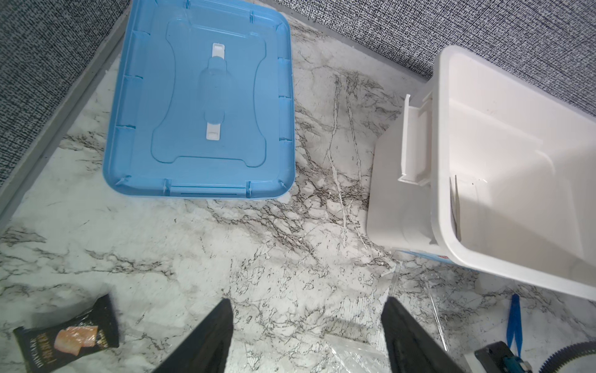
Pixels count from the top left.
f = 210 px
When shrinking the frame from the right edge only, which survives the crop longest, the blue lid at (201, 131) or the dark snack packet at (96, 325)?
the dark snack packet
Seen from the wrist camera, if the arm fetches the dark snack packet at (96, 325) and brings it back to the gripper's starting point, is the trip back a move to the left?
no
